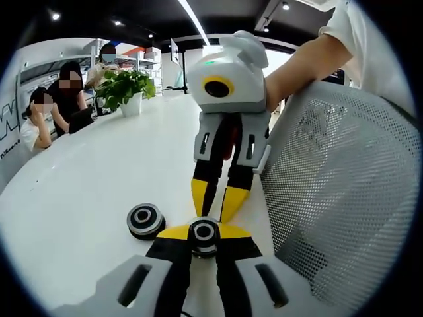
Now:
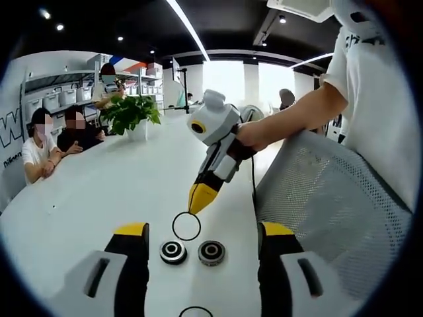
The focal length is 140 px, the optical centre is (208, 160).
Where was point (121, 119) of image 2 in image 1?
[114, 94]
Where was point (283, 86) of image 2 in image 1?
hidden
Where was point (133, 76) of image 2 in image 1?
[131, 59]
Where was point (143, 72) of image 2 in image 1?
[141, 56]
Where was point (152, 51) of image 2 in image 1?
[150, 36]
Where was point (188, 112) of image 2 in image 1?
[186, 93]
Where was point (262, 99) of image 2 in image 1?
hidden
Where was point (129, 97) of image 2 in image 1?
[124, 72]
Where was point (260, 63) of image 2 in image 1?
hidden
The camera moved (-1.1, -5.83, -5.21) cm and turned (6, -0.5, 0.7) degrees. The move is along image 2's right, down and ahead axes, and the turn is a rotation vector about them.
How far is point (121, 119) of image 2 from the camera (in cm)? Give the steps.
Match in image 1: (114, 94)
Lens distortion: too large to triangulate
Depth ≈ 66.9 cm
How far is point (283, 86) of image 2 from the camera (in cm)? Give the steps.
Match in image 1: hidden, so can't triangulate
Depth ≈ 463.6 cm
